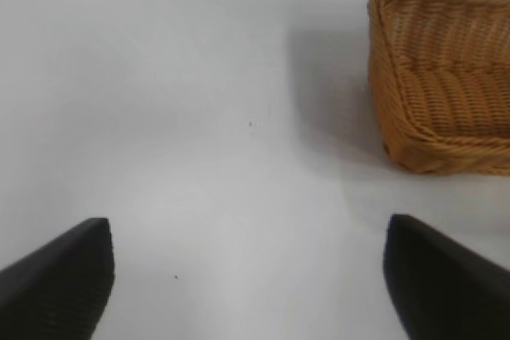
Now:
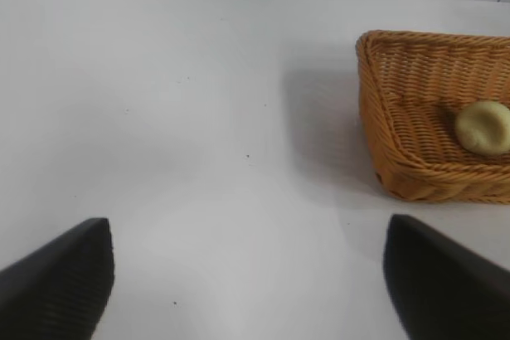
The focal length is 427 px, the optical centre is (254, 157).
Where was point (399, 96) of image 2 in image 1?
[410, 60]
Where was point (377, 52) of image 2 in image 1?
[390, 11]
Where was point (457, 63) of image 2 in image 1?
[474, 24]
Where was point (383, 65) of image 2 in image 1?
[396, 26]
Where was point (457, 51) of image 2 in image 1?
[476, 11]
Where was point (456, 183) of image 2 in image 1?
[468, 157]
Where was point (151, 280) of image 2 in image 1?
[148, 252]
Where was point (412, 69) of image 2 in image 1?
[426, 30]
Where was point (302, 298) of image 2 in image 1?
[302, 272]
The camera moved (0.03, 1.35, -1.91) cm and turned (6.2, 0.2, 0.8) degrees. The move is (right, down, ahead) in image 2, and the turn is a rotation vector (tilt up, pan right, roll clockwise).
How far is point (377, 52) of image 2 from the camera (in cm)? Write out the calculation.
Match in image 1: (390, 11)
Lens distortion: small
With the camera's turn undone = (390, 11) rotated by (-6.2, -0.2, -0.8) degrees = (383, 59)
Disparity in y = 59 - 52 = 7 px, too small to triangulate
Depth by eye ≈ 48.6 cm
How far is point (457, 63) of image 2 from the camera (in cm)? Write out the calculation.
Match in image 1: (474, 24)
Lens distortion: small
With the camera's turn undone = (474, 24) rotated by (-6.2, -0.2, -0.8) degrees = (465, 70)
Disparity in x = 465 - 457 = 8 px, too small to triangulate
Depth by eye ≈ 49.8 cm
